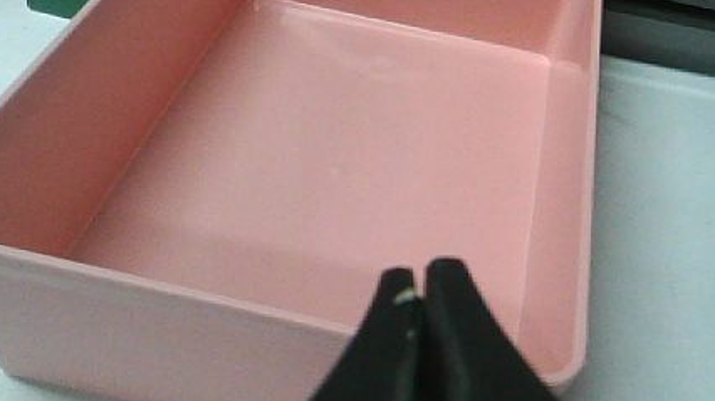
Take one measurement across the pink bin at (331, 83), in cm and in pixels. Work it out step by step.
True span ≈ 23.9 cm
Edges: (8, 93), (589, 210)
Span in pixels = √((589 − 8)² + (210 − 93)²) = 593 px
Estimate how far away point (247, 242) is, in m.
0.414
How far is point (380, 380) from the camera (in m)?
0.083
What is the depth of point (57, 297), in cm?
29.2
